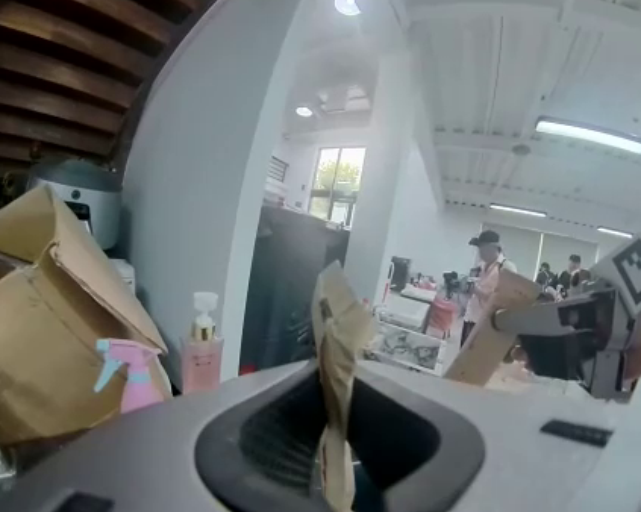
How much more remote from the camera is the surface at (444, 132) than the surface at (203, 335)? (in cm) 228.0 centimetres
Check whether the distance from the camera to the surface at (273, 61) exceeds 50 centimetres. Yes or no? yes
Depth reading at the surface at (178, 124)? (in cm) 100.3 centimetres
